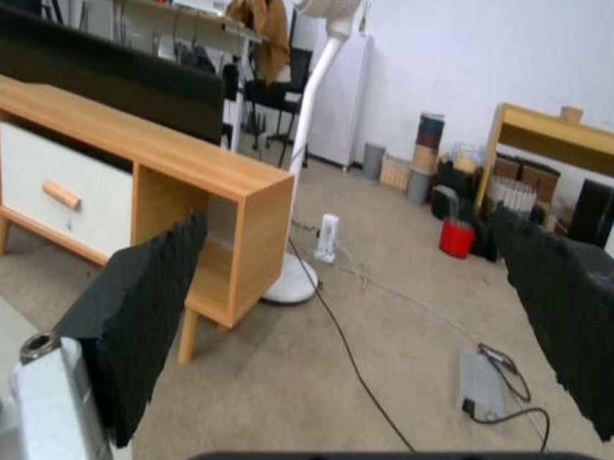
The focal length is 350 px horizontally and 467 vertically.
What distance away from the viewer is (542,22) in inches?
126.97

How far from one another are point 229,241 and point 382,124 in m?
3.042

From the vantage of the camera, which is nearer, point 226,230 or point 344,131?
point 226,230

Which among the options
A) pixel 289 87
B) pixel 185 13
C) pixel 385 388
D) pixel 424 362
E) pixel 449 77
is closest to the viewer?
pixel 385 388

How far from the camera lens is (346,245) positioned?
195.2cm

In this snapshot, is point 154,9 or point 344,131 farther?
point 344,131

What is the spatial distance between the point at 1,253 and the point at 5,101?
1.253 feet

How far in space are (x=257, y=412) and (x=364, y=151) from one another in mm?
3129

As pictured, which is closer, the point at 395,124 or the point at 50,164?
the point at 50,164

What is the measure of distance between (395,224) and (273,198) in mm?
1732

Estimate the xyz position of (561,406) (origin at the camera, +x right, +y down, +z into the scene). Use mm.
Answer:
(865, 452, 1157)

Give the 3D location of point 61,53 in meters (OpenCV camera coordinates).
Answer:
(-0.905, -0.492, 1.326)

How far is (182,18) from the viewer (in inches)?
85.93

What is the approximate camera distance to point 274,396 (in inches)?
36.61

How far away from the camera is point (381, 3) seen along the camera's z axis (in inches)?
144.00

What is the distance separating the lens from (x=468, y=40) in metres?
3.455

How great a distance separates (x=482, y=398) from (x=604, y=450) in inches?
15.14

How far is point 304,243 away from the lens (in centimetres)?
182.0

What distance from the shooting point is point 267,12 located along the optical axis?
258.0 cm

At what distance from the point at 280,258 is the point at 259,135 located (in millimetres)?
3094

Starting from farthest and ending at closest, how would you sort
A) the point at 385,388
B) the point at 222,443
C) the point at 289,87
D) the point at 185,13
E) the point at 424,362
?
the point at 289,87, the point at 185,13, the point at 424,362, the point at 385,388, the point at 222,443

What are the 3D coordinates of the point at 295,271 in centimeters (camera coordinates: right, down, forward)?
(-4.6, 12.7, 143.9)

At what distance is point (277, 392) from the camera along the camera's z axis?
3.103ft
